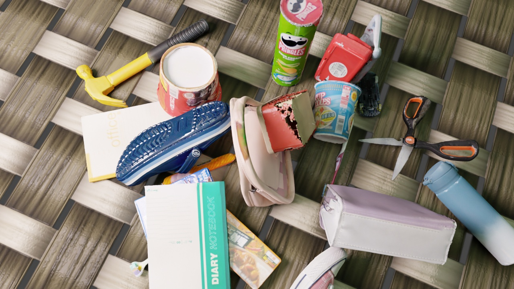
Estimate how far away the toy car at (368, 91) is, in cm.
80.1
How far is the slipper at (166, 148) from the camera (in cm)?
71.6
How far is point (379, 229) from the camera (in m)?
0.621
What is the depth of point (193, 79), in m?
0.692
